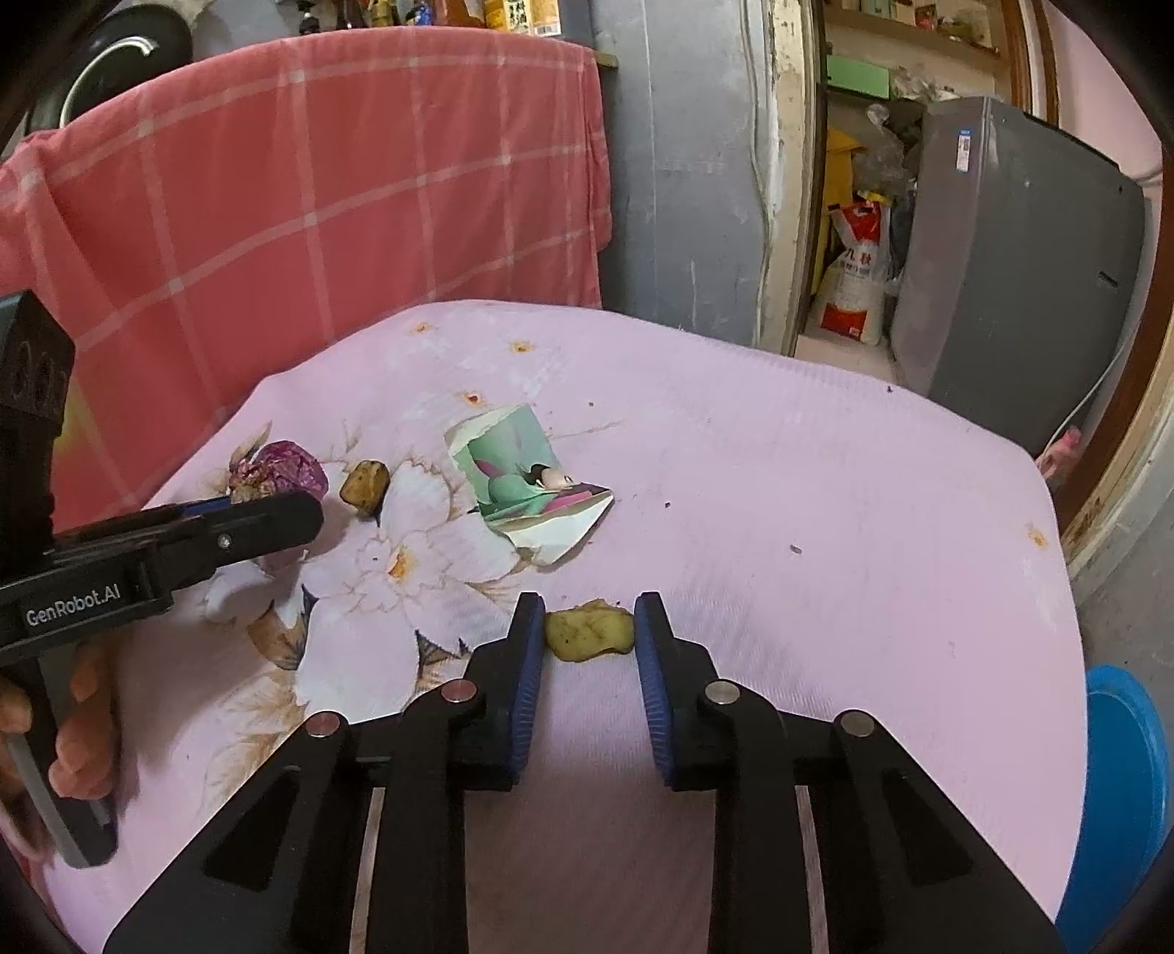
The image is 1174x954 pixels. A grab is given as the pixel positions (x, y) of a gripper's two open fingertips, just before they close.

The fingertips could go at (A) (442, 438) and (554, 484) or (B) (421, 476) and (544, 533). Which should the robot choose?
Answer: A

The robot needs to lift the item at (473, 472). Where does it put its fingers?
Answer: [[447, 444], [547, 476]]

